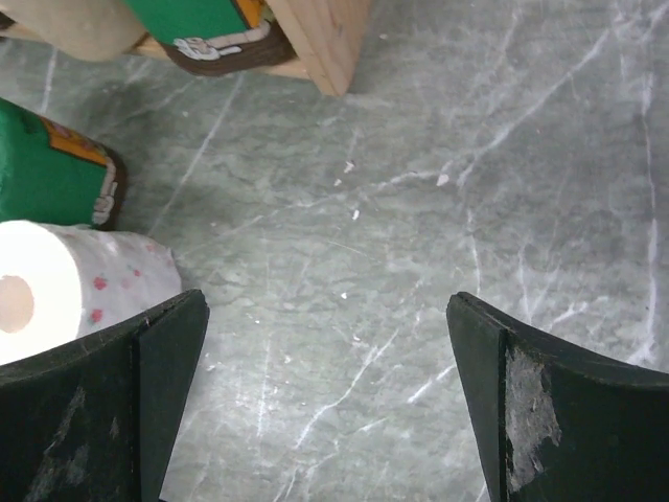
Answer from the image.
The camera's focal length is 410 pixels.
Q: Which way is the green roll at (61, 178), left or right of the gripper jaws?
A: The green roll at (61, 178) is positioned to the gripper's left.
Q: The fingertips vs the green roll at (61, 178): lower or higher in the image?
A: The fingertips are lower in the image.
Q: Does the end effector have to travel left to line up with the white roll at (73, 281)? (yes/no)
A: Yes
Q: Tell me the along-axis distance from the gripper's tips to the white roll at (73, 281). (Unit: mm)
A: In the pointing direction, the distance still to close between the jaws and the white roll at (73, 281) is 66 mm.
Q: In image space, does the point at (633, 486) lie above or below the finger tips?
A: In the photo, the point at (633, 486) is below the finger tips.
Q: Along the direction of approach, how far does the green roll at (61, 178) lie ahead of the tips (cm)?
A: In the gripper's forward direction, the gap from the tips to the green roll at (61, 178) measures 15.9 cm.
